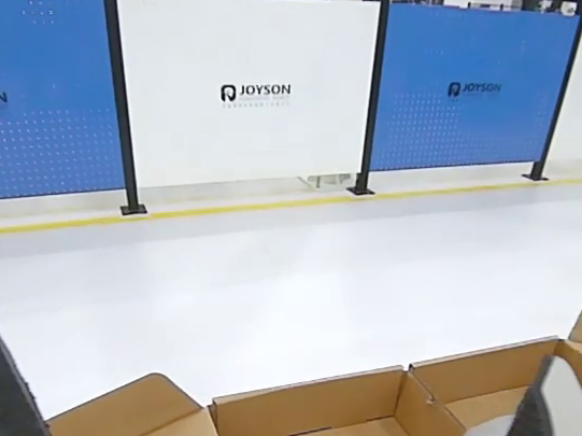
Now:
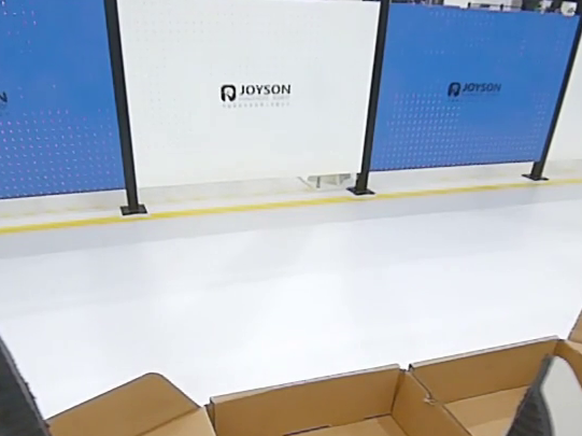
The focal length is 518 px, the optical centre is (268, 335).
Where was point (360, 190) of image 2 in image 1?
[360, 189]
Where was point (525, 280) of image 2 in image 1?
[525, 280]
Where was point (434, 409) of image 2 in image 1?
[435, 410]
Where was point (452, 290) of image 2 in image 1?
[452, 290]
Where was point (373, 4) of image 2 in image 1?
[373, 4]
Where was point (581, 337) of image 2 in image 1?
[581, 337]
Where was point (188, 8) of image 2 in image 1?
[188, 8]
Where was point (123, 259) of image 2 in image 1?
[123, 259]
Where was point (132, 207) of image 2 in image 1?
[132, 207]
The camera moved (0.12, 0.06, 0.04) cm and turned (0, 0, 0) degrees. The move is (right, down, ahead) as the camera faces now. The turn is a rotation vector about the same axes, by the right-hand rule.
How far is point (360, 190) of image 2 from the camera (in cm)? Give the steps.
Match in image 1: (360, 189)
Lens distortion: small
Without the rotation = (360, 189) rotated by (0, 0, 0) degrees = (360, 189)
Parallax in y = 189 - 190 = -1 px, too small to triangulate
Estimated depth: about 328.1 cm
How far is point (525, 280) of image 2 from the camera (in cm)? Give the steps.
Match in image 1: (525, 280)
Lens distortion: small
Without the rotation = (525, 280) rotated by (0, 0, 0) degrees = (525, 280)
Parallax in x = 525 - 525 = 0 px, too small to triangulate
Estimated depth: about 236.8 cm
